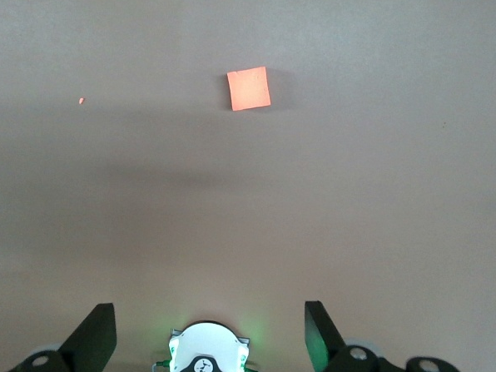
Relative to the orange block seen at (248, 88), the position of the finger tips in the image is lower.
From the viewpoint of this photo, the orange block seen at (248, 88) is 537 mm away.
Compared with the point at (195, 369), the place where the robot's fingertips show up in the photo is higher.
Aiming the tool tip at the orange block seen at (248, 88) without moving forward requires 42 mm right and 183 mm up.
